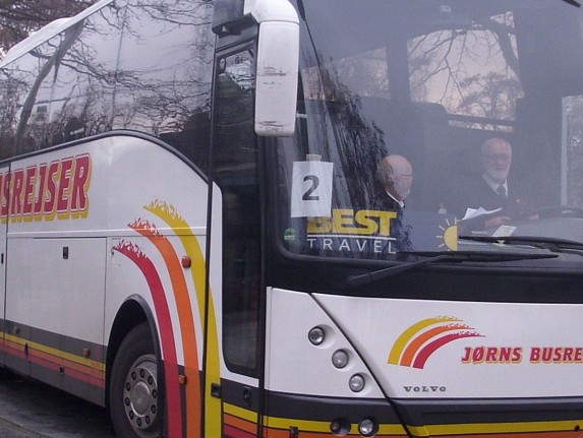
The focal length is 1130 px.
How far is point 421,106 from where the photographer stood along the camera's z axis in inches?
268

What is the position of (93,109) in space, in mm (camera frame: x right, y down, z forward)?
(-1745, -966, 9970)

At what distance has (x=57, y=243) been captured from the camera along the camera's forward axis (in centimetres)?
1063

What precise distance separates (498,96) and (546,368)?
169cm

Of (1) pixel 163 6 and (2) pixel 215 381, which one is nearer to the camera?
(2) pixel 215 381

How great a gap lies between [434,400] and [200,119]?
8.32 feet

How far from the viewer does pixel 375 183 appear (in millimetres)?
6598

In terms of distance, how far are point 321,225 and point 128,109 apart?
3.10 meters

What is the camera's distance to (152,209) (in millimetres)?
8432

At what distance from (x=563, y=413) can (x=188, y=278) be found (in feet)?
8.55

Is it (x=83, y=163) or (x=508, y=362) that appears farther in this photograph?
(x=83, y=163)

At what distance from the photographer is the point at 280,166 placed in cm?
663

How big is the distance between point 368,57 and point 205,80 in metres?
1.43

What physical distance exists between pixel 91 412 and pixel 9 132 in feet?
10.7

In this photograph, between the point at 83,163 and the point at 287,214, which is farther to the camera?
the point at 83,163

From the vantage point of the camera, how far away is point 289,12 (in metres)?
6.18

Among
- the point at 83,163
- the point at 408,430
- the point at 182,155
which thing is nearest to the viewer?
the point at 408,430

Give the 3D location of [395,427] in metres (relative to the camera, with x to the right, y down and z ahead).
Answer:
(0.59, 1.19, 6.46)

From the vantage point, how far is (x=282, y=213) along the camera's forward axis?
6.59 m

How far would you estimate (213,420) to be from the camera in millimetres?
7286

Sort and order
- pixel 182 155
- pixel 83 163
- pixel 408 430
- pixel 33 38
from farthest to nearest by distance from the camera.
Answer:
1. pixel 33 38
2. pixel 83 163
3. pixel 182 155
4. pixel 408 430

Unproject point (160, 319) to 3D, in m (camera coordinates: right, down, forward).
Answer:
(-0.95, 0.73, 8.18)

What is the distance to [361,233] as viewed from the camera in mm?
6526
